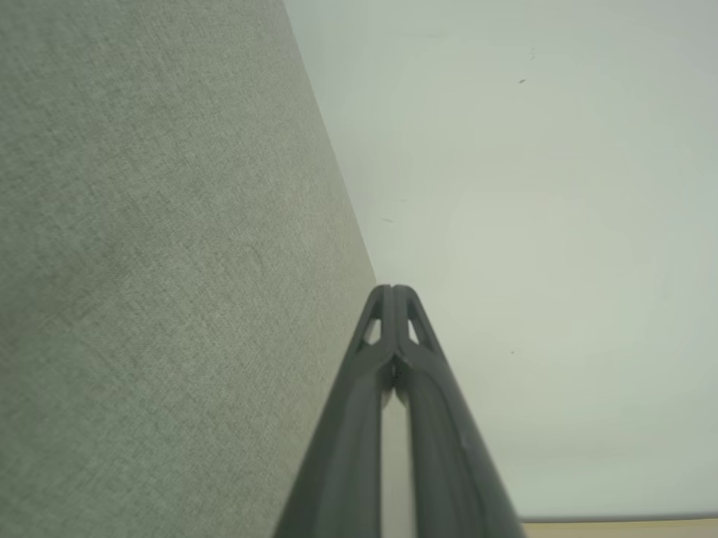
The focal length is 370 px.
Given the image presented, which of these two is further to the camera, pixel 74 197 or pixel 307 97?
pixel 307 97

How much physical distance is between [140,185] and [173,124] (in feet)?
0.131

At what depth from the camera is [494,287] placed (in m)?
0.689

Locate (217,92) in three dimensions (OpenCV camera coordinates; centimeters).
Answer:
(-8.0, -10.0, 21.5)

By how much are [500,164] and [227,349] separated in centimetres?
52.6

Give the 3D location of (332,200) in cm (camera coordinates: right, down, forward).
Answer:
(-2.6, -7.0, 38.5)

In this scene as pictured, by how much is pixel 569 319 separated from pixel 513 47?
45.9 cm

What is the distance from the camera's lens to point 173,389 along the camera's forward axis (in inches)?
6.28

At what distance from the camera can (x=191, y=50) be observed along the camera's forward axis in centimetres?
19.8

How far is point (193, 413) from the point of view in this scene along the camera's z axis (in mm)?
167

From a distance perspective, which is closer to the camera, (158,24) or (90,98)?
(90,98)

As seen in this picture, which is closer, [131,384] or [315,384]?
[131,384]

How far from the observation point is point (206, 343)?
18.0 cm

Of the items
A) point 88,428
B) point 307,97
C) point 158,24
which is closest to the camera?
point 88,428

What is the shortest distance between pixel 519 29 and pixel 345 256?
0.390m

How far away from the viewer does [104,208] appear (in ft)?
0.465

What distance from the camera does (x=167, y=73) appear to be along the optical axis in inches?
7.09

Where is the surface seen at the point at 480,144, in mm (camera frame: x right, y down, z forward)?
(189, -193, 568)

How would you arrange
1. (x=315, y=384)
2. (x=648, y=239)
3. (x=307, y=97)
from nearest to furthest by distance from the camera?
(x=315, y=384) → (x=307, y=97) → (x=648, y=239)

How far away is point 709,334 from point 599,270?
0.782 ft

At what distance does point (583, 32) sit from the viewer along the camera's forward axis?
1.527 feet

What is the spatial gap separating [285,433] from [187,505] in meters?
0.078

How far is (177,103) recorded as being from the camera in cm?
18.3
